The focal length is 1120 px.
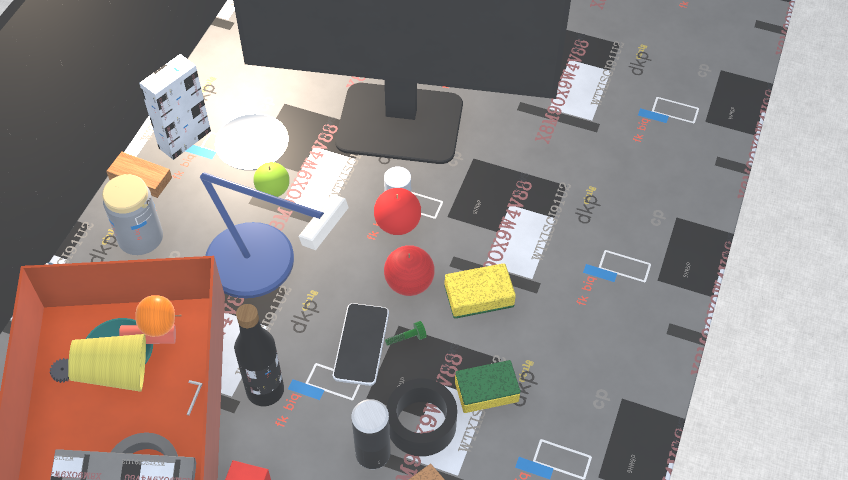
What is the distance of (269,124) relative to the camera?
2.050m

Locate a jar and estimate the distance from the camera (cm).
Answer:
[132,214], 181.0 cm

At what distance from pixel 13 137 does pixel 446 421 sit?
38.19 inches

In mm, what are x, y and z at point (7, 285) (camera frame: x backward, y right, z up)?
(-2157, -803, -88)

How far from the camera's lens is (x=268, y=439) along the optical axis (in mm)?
1711

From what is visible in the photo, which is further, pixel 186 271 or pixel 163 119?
pixel 163 119

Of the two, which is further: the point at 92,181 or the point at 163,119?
the point at 92,181

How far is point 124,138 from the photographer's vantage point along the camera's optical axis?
2431 mm

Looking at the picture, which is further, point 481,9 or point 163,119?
point 163,119

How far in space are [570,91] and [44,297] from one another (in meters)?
1.017

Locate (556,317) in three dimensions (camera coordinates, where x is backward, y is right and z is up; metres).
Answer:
(-1.838, 0.218, -0.127)

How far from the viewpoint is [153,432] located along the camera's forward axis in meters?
1.714

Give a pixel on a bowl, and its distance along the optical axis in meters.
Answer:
(251, 141), 2.045 meters

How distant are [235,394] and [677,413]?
690 millimetres

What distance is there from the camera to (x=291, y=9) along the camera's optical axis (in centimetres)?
187.0

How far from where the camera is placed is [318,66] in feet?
6.475

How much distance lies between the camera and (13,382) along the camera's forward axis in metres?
1.670

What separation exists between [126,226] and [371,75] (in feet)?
1.633

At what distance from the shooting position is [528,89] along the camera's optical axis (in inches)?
76.53
